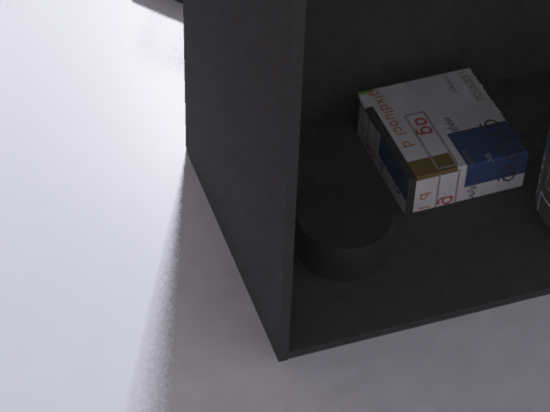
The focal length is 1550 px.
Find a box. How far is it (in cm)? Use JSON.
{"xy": [438, 140], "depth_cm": 86.3}
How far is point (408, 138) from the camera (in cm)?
86.3
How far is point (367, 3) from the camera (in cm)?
86.6
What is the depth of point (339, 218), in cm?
82.0
